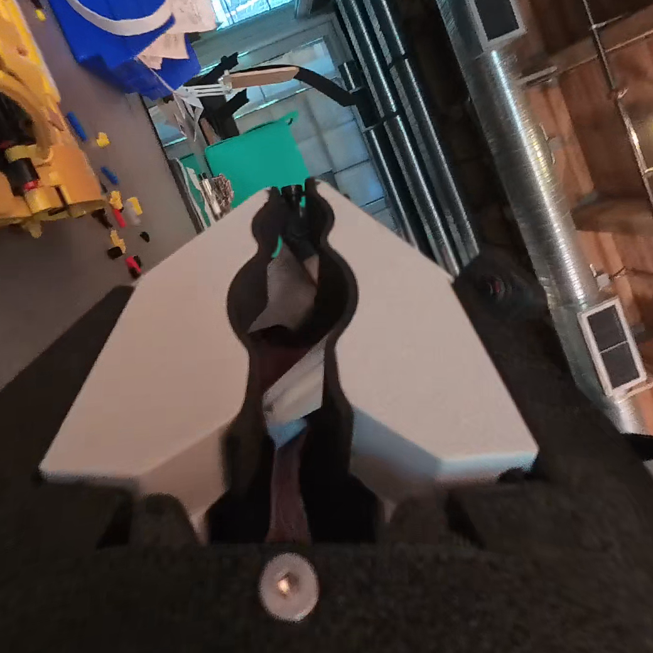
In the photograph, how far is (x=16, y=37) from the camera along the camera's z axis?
0.125 m

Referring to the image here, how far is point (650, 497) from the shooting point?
0.069 metres

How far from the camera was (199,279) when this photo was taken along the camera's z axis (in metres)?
0.095

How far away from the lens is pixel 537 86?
4.054 metres

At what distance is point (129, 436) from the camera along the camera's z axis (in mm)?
71

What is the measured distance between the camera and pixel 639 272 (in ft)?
13.766

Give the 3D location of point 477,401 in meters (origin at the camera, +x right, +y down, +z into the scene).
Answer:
(0.021, 0.009, 0.078)

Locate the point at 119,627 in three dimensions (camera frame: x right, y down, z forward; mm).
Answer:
(-19, 27, 52)

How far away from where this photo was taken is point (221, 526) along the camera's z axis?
0.272 metres

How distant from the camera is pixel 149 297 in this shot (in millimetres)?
90

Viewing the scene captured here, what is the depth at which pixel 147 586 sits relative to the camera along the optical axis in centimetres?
5.4

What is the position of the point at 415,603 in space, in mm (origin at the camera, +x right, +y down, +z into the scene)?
(8, 25, 55)
